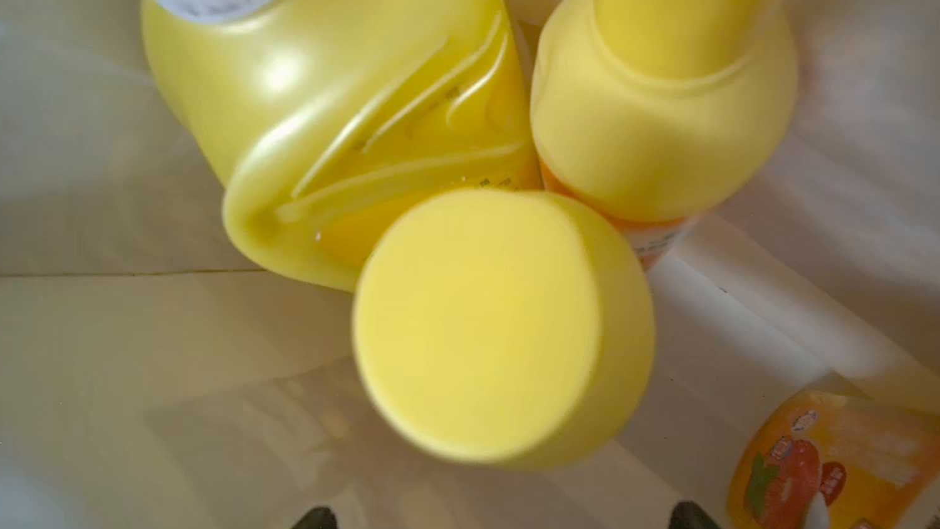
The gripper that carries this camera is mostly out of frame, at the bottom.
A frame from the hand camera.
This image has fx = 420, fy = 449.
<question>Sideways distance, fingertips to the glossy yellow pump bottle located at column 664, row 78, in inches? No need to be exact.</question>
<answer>1 right</answer>
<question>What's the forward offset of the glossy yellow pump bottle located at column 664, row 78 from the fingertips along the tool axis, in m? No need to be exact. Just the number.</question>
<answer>0.01</answer>
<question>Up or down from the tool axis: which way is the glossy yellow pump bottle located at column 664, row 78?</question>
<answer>up</answer>
